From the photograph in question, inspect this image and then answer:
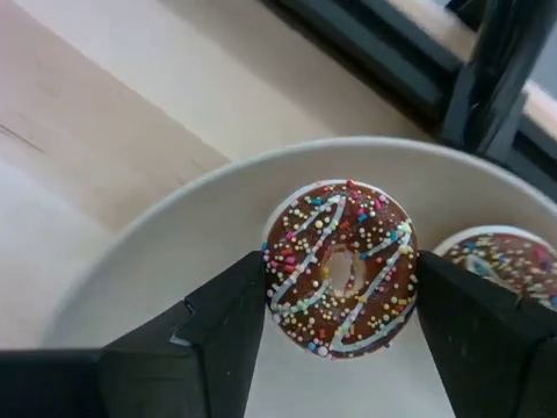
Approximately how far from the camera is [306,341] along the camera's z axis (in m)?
0.09

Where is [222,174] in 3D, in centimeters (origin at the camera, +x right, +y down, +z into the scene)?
(-1.5, -0.9, 10.4)

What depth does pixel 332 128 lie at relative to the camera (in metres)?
0.14

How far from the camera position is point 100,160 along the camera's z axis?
13.4cm

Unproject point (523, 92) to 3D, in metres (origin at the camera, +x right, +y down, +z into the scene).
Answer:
(0.079, -0.038, 0.114)

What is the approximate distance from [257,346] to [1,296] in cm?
9.4

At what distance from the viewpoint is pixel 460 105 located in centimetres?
11.5

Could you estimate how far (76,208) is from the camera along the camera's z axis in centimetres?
13.4

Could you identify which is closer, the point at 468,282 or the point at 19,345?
the point at 468,282

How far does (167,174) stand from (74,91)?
0.04 metres

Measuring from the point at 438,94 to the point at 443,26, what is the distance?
1.49 inches

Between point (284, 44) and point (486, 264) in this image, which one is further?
point (284, 44)

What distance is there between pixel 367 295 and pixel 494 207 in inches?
2.17

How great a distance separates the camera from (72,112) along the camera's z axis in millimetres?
134

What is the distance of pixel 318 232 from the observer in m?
0.10

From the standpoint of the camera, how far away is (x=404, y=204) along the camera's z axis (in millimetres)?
118

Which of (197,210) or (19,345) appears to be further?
(19,345)
